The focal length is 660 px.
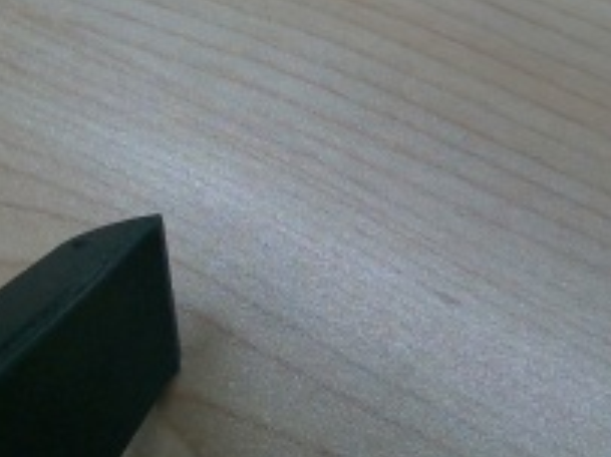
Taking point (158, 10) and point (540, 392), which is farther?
point (158, 10)

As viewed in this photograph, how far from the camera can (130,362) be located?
0.261 feet

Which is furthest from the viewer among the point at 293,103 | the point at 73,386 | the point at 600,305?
the point at 293,103

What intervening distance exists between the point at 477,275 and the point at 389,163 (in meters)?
0.02

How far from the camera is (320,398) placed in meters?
0.10

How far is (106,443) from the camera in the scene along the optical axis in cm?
7.7

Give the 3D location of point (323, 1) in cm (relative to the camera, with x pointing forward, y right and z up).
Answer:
(12.7, 0.4, 4.4)

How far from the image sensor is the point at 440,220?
0.10m

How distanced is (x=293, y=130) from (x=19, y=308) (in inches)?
2.28

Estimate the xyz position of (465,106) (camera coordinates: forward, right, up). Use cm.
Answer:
(11.2, 2.8, 2.2)

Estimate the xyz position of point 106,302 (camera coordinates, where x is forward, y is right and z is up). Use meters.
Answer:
(0.075, -0.020, -0.008)

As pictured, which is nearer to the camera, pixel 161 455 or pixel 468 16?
pixel 161 455

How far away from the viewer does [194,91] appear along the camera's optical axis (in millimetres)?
123

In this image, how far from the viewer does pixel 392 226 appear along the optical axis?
105 mm

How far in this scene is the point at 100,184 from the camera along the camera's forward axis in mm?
118

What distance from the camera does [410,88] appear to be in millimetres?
115

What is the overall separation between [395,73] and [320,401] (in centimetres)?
5.8

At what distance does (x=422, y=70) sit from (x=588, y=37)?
32 mm

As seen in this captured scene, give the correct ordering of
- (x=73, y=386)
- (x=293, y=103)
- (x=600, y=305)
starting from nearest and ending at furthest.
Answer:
1. (x=73, y=386)
2. (x=600, y=305)
3. (x=293, y=103)

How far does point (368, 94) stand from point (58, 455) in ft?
0.24

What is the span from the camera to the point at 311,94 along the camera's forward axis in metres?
0.12

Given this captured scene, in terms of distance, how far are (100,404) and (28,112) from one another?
0.231 ft

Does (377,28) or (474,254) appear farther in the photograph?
(377,28)
